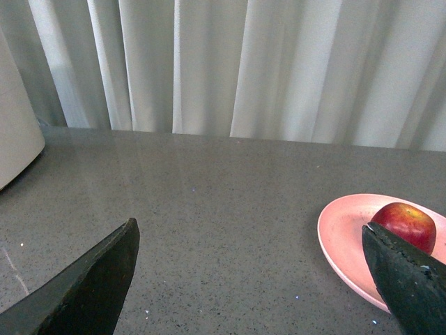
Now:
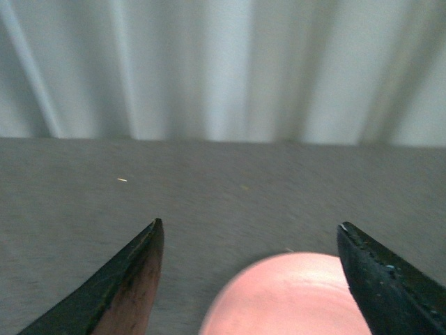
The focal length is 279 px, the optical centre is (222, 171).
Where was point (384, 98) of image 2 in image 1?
[417, 112]
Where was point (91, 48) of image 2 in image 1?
[217, 72]
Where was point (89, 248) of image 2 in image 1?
[224, 191]
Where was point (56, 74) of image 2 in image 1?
[191, 87]
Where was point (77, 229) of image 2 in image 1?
[212, 182]
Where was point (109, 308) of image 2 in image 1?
on the gripper
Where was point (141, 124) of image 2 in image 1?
[239, 125]
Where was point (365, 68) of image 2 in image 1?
[403, 90]
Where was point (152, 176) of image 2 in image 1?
[252, 158]
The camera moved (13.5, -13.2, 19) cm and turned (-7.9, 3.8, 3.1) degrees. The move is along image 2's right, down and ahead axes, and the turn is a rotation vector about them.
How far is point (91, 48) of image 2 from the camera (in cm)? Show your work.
In image 1: (217, 72)
Lens distortion: small
With the camera's turn undone = (217, 72) rotated by (7.9, -3.8, -3.1) degrees = (191, 27)
Disparity in x = 191 - 91 = 100 px
Pixels from centre = 191 - 222 = -31 px
Depth = (focal length * move right - pixels from centre * move ahead) / disparity = (279 * 13.5 - (-31) * 19) / 100 = (3766.5 - (-589)) / 100 = 4355.5 / 100 = 43.6 cm
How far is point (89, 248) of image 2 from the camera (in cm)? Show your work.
In image 1: (224, 191)
Lens distortion: small
With the camera's turn undone = (224, 191) rotated by (7.9, -3.8, -3.1) degrees = (205, 153)
Disparity in x = 205 - 89 = 116 px
Pixels from centre = 205 - 222 = -17 px
Depth = (focal length * move right - pixels from centre * move ahead) / disparity = (279 * 13.5 - (-17) * 19) / 116 = (3766.5 - (-323)) / 116 = 4089.5 / 116 = 35.3 cm
